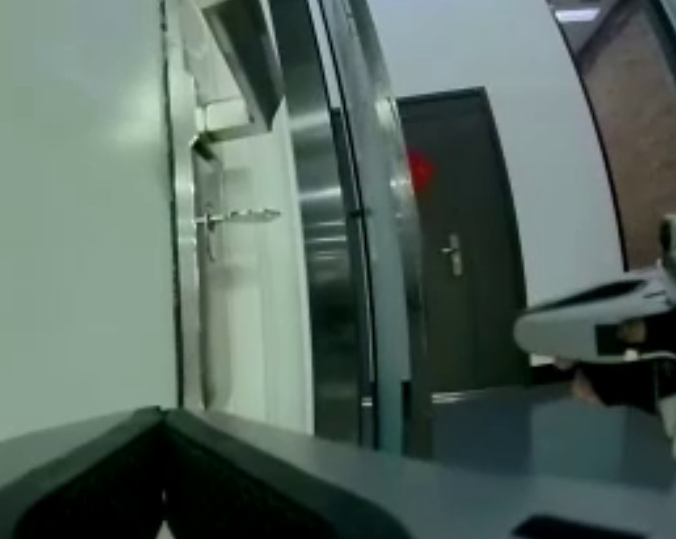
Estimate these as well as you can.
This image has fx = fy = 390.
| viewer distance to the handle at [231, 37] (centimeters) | 14.8 |
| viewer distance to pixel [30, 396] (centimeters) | 9.4 |
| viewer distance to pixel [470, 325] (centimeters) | 325.0 |
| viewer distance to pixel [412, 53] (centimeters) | 329.5 |
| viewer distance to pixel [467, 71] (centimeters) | 332.6 |
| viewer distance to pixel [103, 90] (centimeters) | 14.2 |
